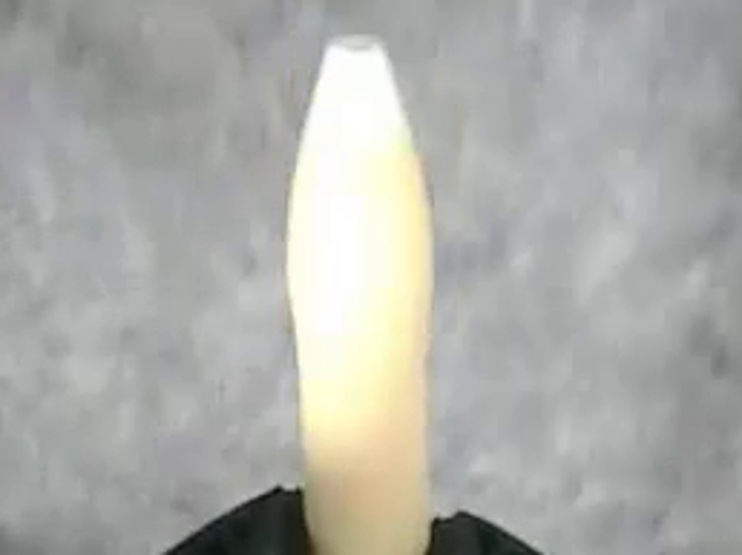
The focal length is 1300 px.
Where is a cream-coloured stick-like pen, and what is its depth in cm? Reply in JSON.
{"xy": [360, 248], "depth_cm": 11.3}
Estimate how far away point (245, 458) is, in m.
0.223
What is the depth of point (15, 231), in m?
0.202
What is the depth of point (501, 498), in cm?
22.4
